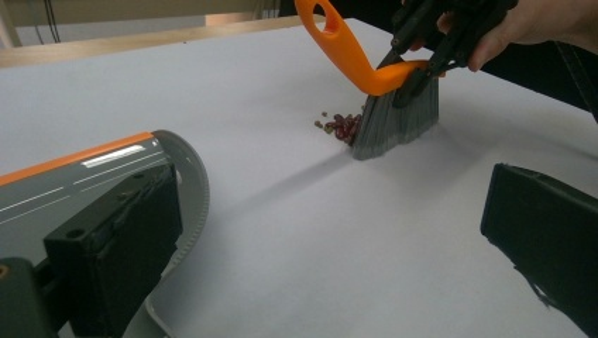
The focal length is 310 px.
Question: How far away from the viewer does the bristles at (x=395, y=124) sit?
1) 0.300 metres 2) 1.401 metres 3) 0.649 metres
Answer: 1

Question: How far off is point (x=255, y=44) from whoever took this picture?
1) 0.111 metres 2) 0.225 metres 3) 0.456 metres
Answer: 3

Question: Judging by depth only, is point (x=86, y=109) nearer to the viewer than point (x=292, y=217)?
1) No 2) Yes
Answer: 1

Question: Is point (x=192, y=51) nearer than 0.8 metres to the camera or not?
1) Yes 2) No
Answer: 1

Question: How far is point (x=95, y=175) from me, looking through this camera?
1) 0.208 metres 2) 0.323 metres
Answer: 1

